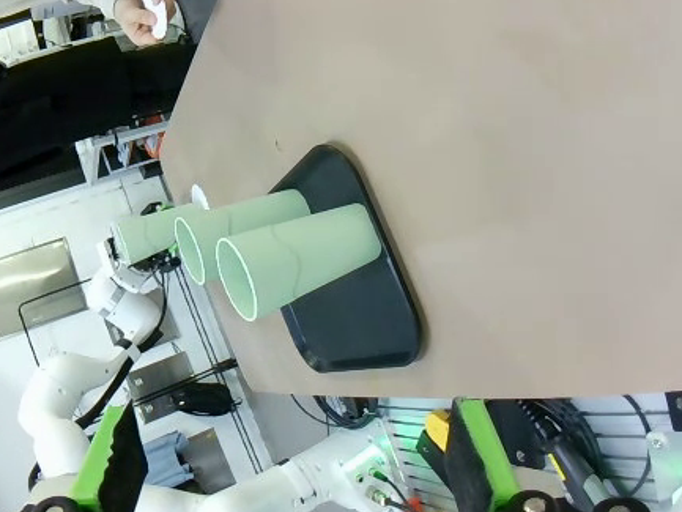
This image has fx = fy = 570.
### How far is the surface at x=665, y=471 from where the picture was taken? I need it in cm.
roughly 52.4 centimeters

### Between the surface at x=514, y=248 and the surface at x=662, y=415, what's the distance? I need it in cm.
roughly 27.1 centimeters

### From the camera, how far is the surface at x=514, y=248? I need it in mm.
roughly 455 millimeters

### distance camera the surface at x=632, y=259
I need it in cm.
roughly 35.9 centimeters

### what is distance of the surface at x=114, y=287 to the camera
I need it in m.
roughly 1.187 meters

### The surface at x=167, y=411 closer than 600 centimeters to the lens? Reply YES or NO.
YES

